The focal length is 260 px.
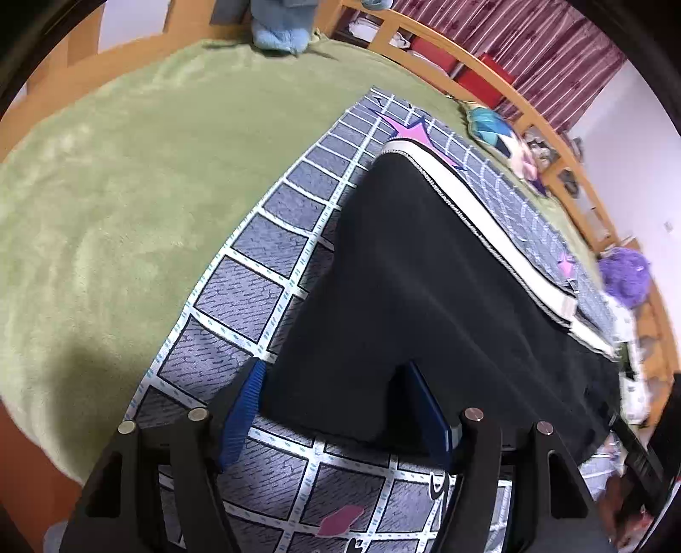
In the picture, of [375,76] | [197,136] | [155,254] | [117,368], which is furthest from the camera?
[375,76]

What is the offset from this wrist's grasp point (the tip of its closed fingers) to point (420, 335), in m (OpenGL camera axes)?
(0.045, 0.014, -0.003)

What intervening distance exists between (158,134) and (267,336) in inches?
7.35

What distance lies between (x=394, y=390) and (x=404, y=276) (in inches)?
2.49

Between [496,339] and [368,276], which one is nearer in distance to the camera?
[368,276]

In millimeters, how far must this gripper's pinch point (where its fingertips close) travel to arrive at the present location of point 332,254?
65

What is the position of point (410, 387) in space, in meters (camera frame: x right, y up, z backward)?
(0.031, -0.038, -0.102)

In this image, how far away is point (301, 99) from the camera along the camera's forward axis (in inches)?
10.44

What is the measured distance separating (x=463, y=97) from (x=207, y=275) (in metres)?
1.117

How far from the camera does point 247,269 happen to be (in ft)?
0.420

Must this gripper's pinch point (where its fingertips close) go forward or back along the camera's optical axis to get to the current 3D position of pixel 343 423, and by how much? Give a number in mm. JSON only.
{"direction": "back", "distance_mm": 26}

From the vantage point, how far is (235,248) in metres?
0.130

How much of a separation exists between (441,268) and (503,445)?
5.10 inches

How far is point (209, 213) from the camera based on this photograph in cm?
13.4

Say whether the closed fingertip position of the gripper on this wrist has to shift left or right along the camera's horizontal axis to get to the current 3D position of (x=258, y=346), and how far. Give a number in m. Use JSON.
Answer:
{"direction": "left", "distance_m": 0.035}

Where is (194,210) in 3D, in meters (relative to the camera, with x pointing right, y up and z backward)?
(-0.082, 0.049, -0.130)

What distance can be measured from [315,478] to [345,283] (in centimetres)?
9.5

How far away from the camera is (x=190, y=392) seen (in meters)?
0.090

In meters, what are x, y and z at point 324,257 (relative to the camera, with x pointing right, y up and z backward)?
(-0.007, 0.023, -0.153)

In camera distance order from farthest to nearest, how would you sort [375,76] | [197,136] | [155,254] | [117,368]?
[375,76] → [197,136] → [155,254] → [117,368]

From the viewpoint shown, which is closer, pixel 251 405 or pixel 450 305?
pixel 251 405

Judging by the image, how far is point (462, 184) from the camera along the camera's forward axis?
210mm

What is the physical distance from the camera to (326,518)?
0.087 meters

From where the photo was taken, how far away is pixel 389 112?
0.354m

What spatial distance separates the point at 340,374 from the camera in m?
0.112

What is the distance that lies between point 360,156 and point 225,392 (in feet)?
0.787
